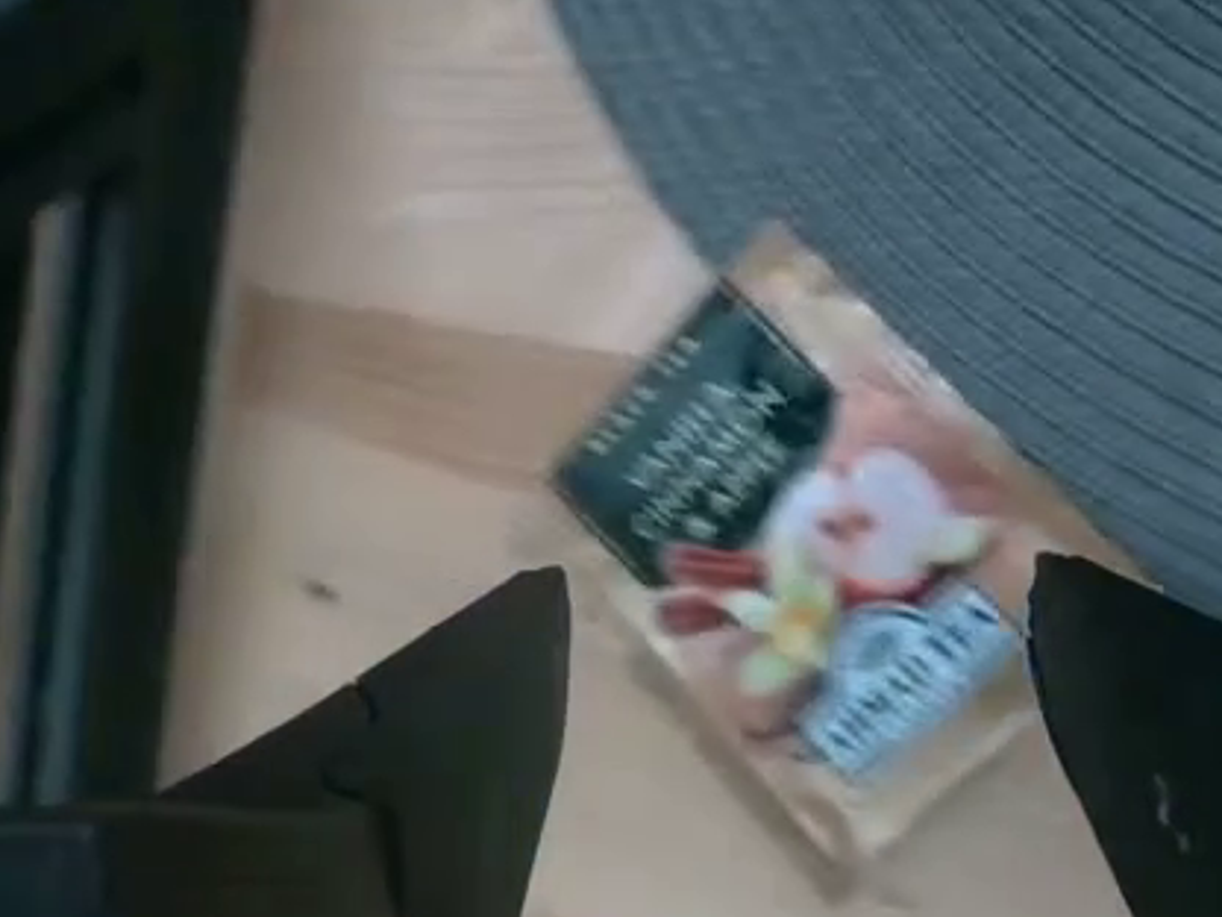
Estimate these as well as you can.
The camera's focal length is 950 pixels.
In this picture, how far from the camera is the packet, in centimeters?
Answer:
14.8 centimetres
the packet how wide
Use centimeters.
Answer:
8.1 centimetres
